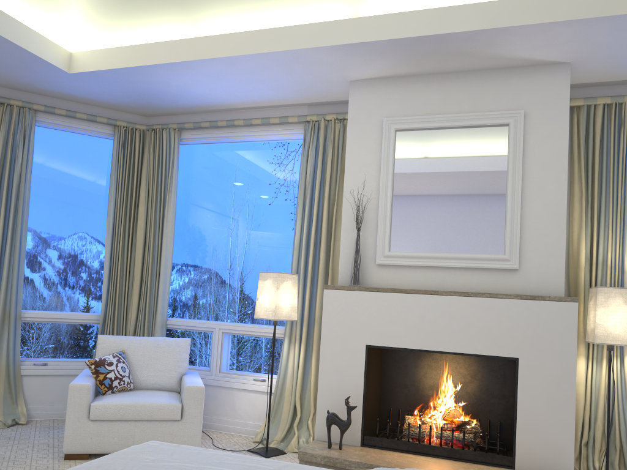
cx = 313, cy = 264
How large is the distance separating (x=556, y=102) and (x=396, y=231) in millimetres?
1185

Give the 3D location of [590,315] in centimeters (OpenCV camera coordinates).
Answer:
(160, 30, 312)

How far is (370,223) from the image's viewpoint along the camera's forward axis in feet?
11.4

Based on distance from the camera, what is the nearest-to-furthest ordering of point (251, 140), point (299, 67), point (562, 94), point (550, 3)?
1. point (550, 3)
2. point (562, 94)
3. point (299, 67)
4. point (251, 140)

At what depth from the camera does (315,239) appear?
3.92m

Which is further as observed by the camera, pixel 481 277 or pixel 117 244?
pixel 117 244

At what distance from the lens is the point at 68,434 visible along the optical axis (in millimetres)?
3196

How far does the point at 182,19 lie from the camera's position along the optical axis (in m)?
3.50

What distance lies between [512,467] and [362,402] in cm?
90

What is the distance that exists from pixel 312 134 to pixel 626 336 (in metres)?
2.42

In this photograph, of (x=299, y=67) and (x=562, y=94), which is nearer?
(x=562, y=94)

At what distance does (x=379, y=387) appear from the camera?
368 centimetres

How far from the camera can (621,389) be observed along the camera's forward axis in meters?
3.19

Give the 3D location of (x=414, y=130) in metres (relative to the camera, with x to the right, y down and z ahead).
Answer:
(0.63, -0.84, 3.41)

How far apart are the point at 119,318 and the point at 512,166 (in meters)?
3.18

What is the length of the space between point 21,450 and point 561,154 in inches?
145

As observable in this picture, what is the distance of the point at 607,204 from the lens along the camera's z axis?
334 centimetres

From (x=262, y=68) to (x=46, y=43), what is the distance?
1.45 meters

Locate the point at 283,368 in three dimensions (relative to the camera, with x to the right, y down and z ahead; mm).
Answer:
(-214, 753, 3901)

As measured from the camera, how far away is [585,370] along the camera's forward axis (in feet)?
10.7

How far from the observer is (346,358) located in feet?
11.0

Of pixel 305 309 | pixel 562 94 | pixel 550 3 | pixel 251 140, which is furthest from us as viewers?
pixel 251 140

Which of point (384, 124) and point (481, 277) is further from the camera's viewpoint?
point (384, 124)
